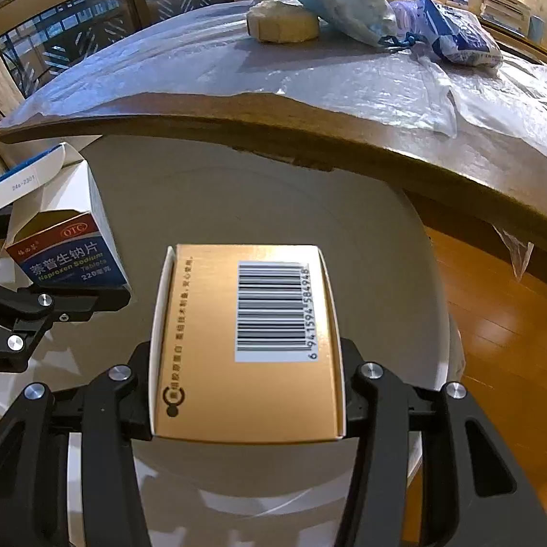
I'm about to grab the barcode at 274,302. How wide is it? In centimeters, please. approximately 2.1 cm
